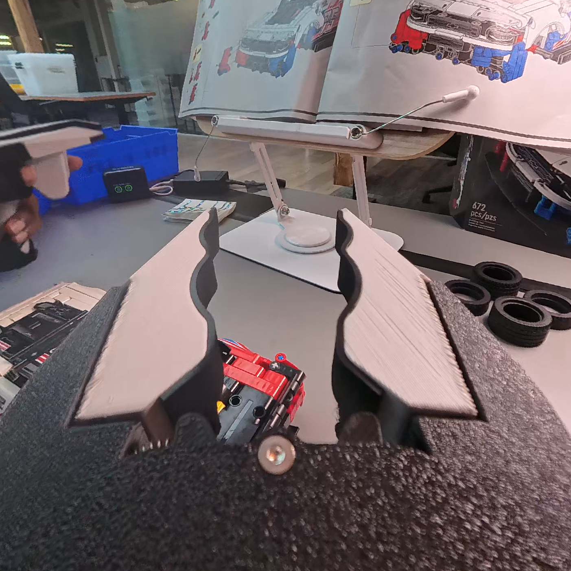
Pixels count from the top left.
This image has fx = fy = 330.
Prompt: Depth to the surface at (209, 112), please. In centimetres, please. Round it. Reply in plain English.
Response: It's roughly 38 centimetres from the lens.

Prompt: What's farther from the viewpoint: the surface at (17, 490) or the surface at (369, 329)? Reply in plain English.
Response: the surface at (369, 329)

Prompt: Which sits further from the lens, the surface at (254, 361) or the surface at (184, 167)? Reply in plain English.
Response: Farther: the surface at (184, 167)

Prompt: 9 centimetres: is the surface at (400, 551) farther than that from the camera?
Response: nope

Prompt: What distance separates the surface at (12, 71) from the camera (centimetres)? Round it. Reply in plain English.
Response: 395 centimetres, roughly.

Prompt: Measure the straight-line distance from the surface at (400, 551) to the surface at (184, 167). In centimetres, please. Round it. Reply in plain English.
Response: I get 383 centimetres.

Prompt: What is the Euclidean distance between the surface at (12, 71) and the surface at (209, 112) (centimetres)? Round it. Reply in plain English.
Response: Straight line: 568 centimetres.

